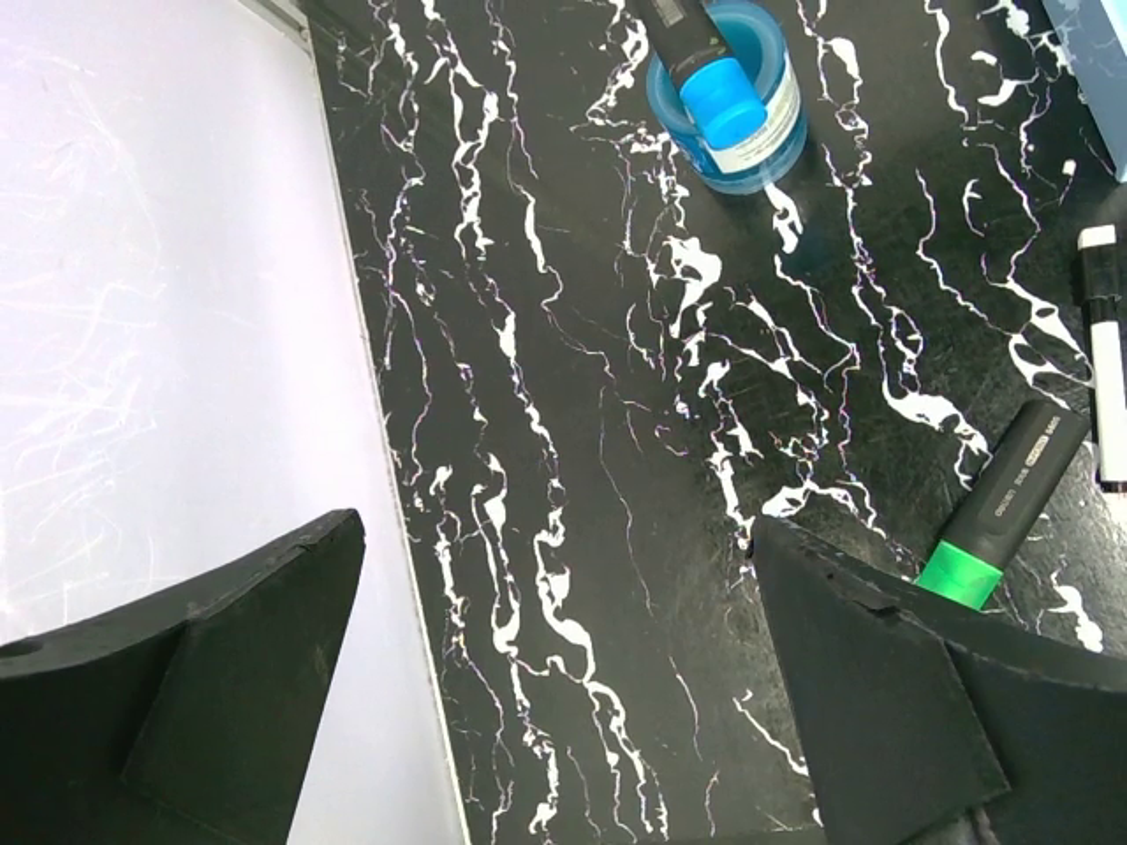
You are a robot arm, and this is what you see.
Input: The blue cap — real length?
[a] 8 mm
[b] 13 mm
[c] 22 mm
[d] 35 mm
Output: [d] 35 mm
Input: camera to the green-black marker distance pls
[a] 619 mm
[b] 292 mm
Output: [b] 292 mm
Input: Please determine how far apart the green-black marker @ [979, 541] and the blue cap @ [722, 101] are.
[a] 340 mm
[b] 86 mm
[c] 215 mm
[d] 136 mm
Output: [c] 215 mm
